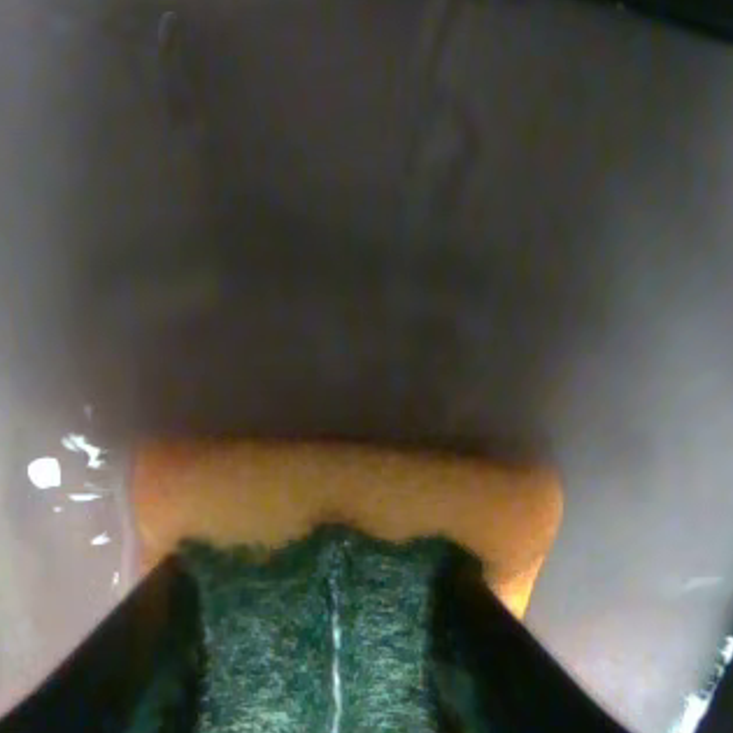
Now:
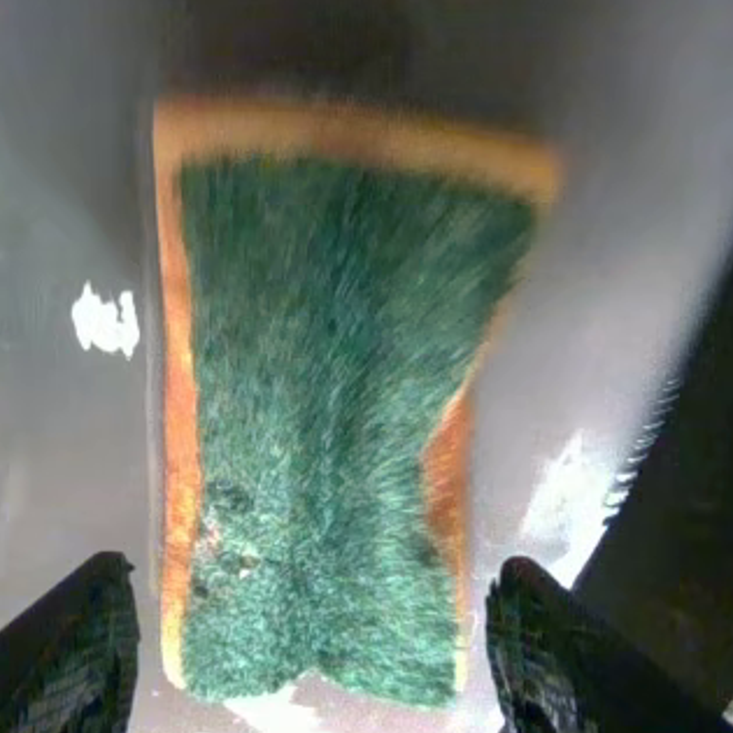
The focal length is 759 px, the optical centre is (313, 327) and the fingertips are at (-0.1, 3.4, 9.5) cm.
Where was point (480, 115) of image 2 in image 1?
[471, 447]
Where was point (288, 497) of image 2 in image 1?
out of view
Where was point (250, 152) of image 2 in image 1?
[223, 547]
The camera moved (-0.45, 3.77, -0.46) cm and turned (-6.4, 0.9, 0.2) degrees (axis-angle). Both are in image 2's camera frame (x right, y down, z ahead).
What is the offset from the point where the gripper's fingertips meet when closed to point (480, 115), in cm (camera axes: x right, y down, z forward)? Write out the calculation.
Match in image 1: (471, 447)
Lens distortion: small
Without the rotation = (471, 447) rotated by (6.4, -0.9, -0.2) degrees = (457, 360)
Parallax in y = 360 - 115 = 245 px
Pixels from centre = 360 - 327 = 33 px
Depth = (focal length * move down - pixels from centre * move ahead) / parallax = (759 * 3.77 - 33 * (-0.46)) / 245 = (2861.43 - (-15.18)) / 245 = 2876.61 / 245 = 11.7 cm
Right of the camera = (x - centre x) * depth / focal length = (480 - 313) * 11.7 / 759 = 2.6 cm
Down from the camera = (y - centre y) * depth / focal length = (115 - 327) * 11.7 / 759 = -3.3 cm
From the fingertips = (right, down, depth) - fingertips = (2.6, -3.3, 11.7) - (-0.1, 3.4, 9.5) = (2.7, -6.7, 2.2) cm
Is that point where the fingertips would close? no
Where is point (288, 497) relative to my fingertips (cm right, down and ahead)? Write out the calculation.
Match in image 1: out of view, so can't triangulate
Depth by eye ~ 11.4 cm
Right of the camera = (x - centre x) * depth / focal length = (288 - 313) * 11.4 / 759 = -0.4 cm
Down from the camera = (y - centre y) * depth / focal length = (497 - 327) * 11.4 / 759 = 2.6 cm
From the fingertips = (right, down, depth) - fingertips = (-0.4, 2.6, 11.4) - (-0.1, 3.4, 9.5) = (-0.3, -0.8, 1.9) cm
Is that point where the fingertips would close? no
